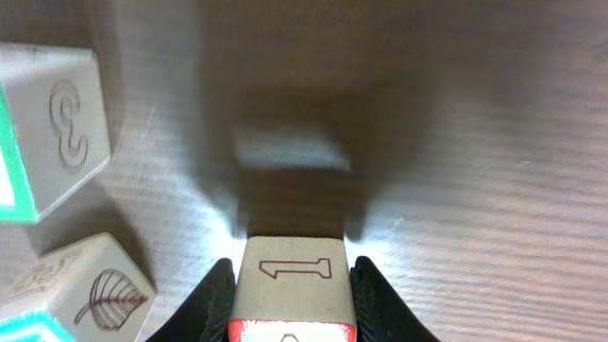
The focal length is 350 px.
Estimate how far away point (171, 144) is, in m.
0.093
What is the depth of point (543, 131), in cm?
8.6
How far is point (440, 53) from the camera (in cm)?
8.0
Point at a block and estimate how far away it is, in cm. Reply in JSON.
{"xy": [24, 136], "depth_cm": 6.4}
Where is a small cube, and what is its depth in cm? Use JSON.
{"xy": [294, 310], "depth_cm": 7.6}
